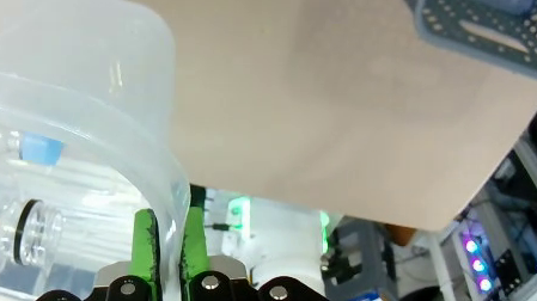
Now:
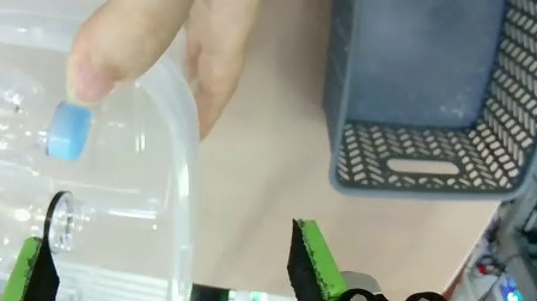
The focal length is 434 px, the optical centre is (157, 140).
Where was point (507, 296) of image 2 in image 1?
[467, 244]
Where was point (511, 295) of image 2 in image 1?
[471, 244]
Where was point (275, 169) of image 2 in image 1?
[305, 25]
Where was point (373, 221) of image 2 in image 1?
[407, 113]
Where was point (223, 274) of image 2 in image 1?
[215, 168]
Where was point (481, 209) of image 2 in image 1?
[516, 119]
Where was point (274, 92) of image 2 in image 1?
out of view
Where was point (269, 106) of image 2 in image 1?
out of view
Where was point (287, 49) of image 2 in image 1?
out of view
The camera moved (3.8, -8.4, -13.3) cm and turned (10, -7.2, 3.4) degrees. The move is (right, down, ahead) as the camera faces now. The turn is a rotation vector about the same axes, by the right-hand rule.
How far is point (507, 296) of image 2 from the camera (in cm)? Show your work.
In image 1: (467, 244)
Lens distortion: too large to triangulate
Depth by eye ≈ 155.4 cm
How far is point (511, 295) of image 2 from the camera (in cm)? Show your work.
In image 1: (471, 244)
Lens distortion: too large to triangulate
Depth by eye ≈ 154.1 cm
